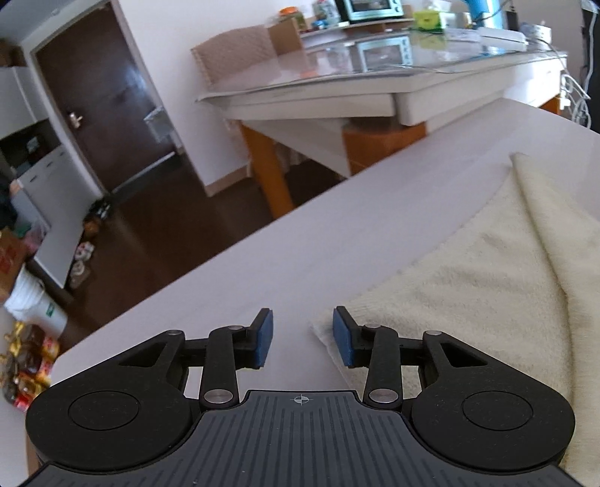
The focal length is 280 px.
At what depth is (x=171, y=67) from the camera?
1238mm

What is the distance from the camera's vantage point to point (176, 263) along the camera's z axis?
55.38 inches

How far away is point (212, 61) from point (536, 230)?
1.55 m

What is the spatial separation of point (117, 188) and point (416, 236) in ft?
11.34

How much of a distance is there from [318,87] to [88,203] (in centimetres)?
303.1

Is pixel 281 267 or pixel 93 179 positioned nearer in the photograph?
pixel 281 267

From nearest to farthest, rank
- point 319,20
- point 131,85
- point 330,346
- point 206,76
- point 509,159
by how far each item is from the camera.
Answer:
point 330,346 → point 509,159 → point 206,76 → point 319,20 → point 131,85

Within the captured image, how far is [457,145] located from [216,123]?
5.177ft

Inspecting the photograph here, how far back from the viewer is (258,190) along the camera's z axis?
1687mm

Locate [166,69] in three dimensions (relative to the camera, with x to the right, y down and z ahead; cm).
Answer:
(-76.5, -101.6, 123.2)

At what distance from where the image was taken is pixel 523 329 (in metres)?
0.12

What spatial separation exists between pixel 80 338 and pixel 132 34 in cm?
177.9

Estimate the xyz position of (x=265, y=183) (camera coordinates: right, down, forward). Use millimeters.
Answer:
(-127, -230, 994)

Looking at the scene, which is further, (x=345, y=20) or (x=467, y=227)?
(x=345, y=20)

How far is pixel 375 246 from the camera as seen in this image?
210 mm

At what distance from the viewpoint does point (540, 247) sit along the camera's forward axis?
153 mm

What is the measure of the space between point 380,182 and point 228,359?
0.777 ft

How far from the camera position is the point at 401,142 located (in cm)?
30.7

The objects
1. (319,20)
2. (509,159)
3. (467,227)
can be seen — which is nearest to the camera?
(467,227)

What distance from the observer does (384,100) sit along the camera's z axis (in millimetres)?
267

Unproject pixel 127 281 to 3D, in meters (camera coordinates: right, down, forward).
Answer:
(-1.032, 0.208, 1.438)

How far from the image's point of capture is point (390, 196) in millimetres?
248

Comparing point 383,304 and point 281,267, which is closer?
point 383,304
